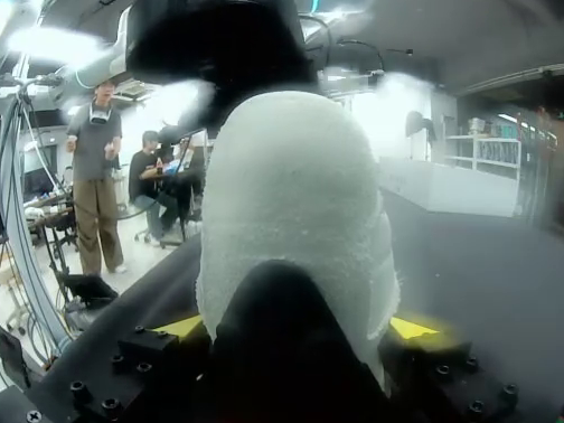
[INFO] foreground pick, point (419, 127) vs point (298, 133): Point (298, 133)
[INFO] foreground pick, point (141, 102) vs point (476, 260): Point (476, 260)
[INFO] foreground pick, point (414, 74) vs point (135, 124): Point (414, 74)
[INFO] point (214, 215) z-depth: 0.08 m
